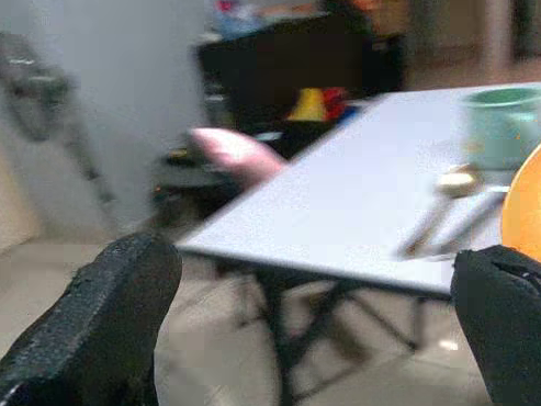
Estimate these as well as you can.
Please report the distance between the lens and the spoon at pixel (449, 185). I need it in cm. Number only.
47.4
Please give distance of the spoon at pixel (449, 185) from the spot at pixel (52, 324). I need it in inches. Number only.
18.4
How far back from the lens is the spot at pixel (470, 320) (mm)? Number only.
90
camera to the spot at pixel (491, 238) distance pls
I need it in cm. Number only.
39.3
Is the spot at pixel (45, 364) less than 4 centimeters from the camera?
no
